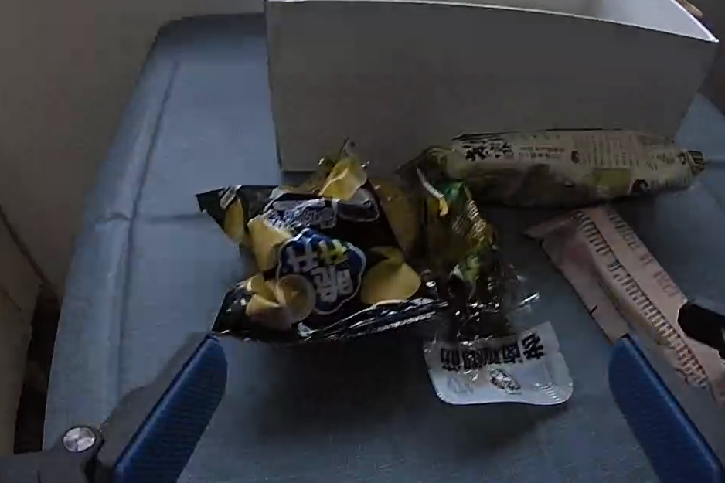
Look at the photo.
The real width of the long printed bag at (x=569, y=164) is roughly 4.6 centimetres.
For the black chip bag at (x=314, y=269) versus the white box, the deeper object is the white box.
